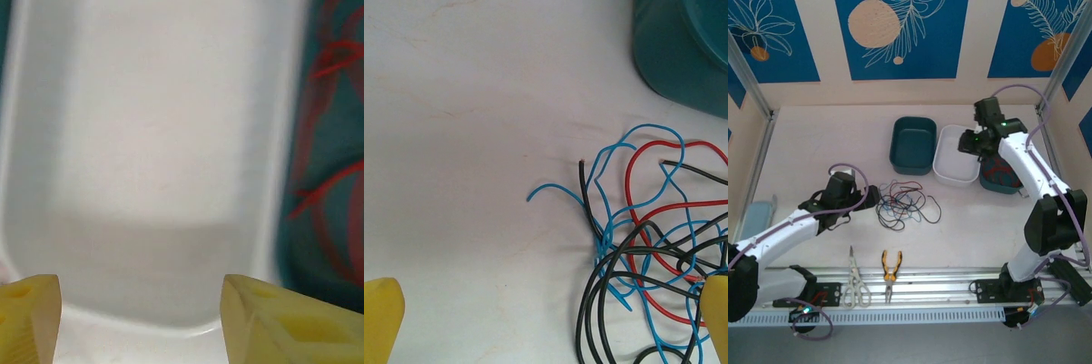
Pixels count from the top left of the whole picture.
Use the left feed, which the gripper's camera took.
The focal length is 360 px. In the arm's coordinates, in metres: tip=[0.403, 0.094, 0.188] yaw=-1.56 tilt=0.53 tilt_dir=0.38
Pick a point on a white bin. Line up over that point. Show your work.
White bin: pixel (156, 111)
Where the gripper would land: (187, 218)
Offset right in the picture ~ -0.022 m
Offset up in the picture ~ 0.077 m
Picture right, in the arm's axes = (cos(yaw), sin(yaw)) = (cos(-1.56), sin(-1.56)) = (0.011, -1.000)
Picture up, in the arm's axes = (-sin(yaw), cos(yaw)) = (1.000, 0.011)
Move = offset right * picture right + offset up * picture up = -0.022 * (0.011, -1.000) + 0.077 * (1.000, 0.011) = (0.077, 0.023) m
Target = tip + move = (0.403, 0.094) + (0.077, 0.023) = (0.480, 0.117) m
Distance to move = sqrt(0.077**2 + 0.023**2) = 0.080 m
Lined up before moving (within 0.02 m)? 0.080 >= 0.02, so no
